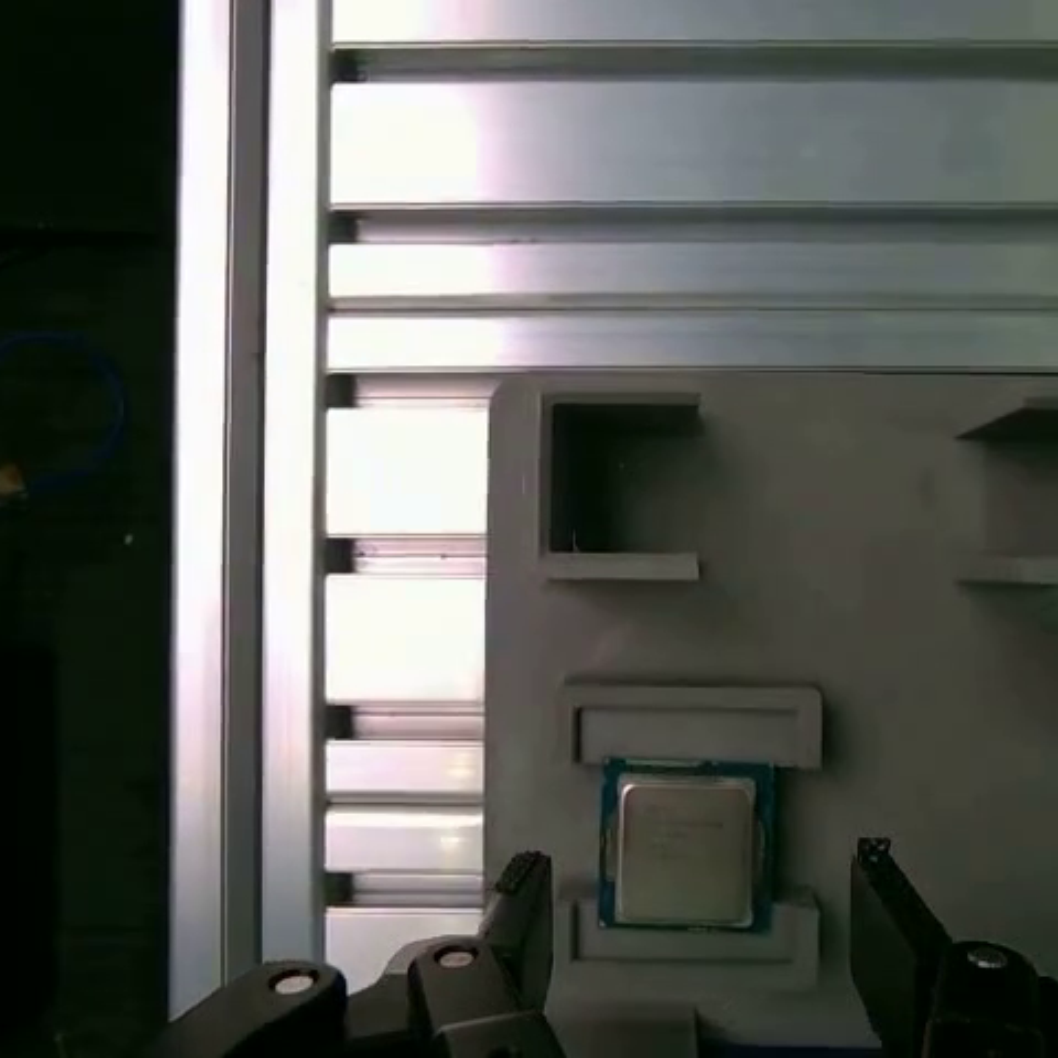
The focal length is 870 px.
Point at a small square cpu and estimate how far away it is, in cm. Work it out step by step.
Position in the image: (688, 827)
Edge pixels: (602, 842), (772, 848)
Size in pixels = sqrt((772 - 602)^2 + (848 - 842)^2) = 170 px
Real size: about 3.7 cm
Depth = focal length * real size / size in pixels = 870 * 3.7 / 170 = 18.9 cm
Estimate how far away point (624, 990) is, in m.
0.20
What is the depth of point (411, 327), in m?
0.21
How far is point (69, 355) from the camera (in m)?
1.06
